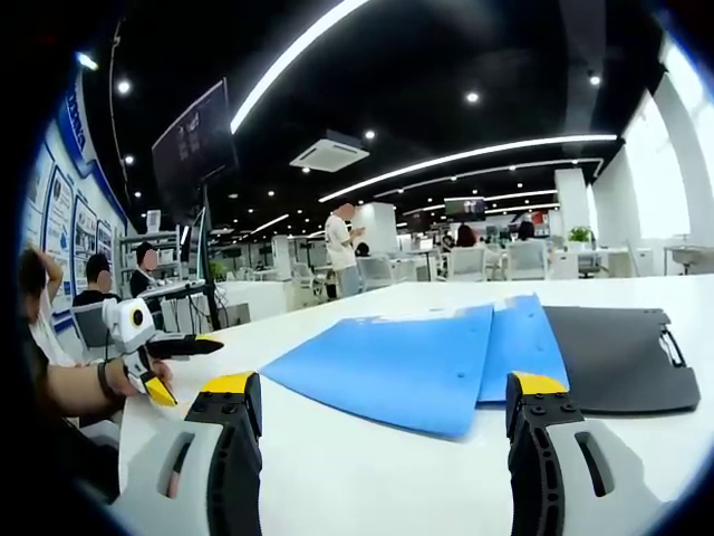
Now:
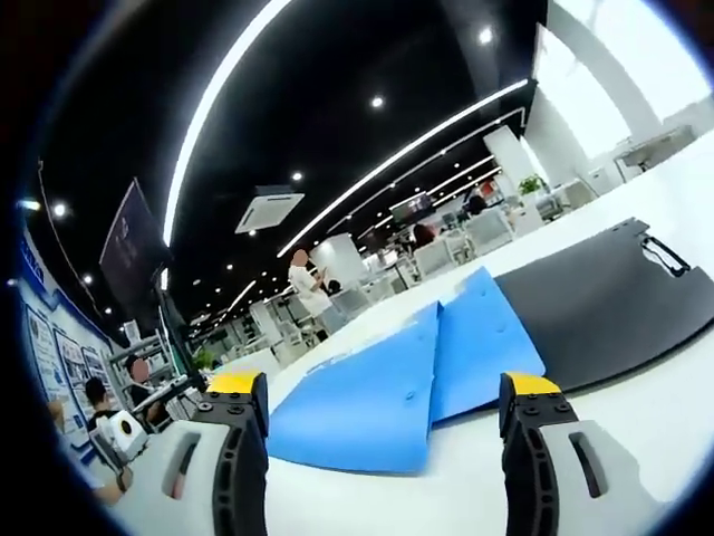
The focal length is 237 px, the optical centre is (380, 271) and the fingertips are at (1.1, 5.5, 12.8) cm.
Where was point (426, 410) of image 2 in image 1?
[476, 392]
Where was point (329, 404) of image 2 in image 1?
[367, 359]
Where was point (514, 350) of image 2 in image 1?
[549, 368]
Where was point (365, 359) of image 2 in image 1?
[412, 329]
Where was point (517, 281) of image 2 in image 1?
[558, 317]
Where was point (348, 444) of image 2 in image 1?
[388, 400]
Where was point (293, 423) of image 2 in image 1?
[319, 364]
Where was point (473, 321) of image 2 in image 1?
[520, 333]
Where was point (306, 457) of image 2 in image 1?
[332, 400]
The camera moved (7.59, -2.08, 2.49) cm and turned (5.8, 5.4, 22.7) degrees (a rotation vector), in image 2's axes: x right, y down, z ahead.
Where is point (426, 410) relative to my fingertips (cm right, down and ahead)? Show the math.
Same point in image 1: (476, 392)
Lens distortion: too large to triangulate
Depth ≈ 16.7 cm
Right of the camera ≈ 3.8 cm
Down from the camera ≈ 11.5 cm
Offset = (right, down, depth) − fingertips = (3.8, 11.5, 16.7) − (1.1, 5.5, 12.8) = (2.7, 6.0, 3.9) cm
Between the fingers? no
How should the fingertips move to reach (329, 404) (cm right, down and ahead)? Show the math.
Same point in image 1: (367, 359)
Lens distortion: too large to triangulate
Depth ≈ 26.7 cm
Right of the camera ≈ -6.6 cm
Down from the camera ≈ 17.4 cm
Offset = (right, down, depth) − fingertips = (-6.6, 17.4, 26.7) − (1.1, 5.5, 12.8) = (-7.7, 11.9, 13.9) cm
Between the fingers? no
